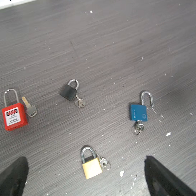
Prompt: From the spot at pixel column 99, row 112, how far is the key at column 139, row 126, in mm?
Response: 94

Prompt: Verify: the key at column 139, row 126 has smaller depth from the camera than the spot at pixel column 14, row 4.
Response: Yes.

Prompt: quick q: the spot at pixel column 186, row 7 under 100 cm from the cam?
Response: Yes.

